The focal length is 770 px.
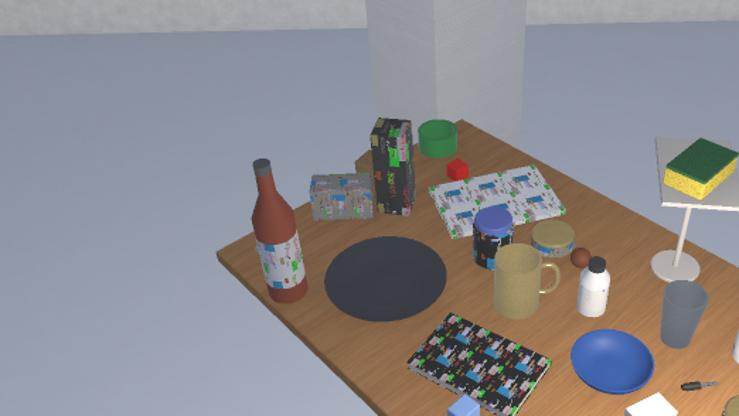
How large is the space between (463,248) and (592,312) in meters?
0.297

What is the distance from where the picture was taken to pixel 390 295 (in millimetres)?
1453

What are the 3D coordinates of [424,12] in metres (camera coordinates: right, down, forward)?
(0.163, -0.581, 2.290)

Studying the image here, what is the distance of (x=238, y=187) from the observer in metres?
2.895

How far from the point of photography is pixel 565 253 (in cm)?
149.2

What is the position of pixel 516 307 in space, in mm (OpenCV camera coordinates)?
(262, 178, 1363)

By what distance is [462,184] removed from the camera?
168.7cm

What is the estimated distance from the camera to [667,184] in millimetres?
1274

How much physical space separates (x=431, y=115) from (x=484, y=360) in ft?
4.361

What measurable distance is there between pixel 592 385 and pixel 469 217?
49.1cm

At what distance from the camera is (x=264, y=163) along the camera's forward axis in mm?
1305

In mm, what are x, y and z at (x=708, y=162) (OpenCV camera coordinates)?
(560, -76, 1255)

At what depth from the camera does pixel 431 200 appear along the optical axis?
1.674 metres

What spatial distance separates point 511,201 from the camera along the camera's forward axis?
1.627 meters

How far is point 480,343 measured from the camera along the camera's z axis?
4.346 ft
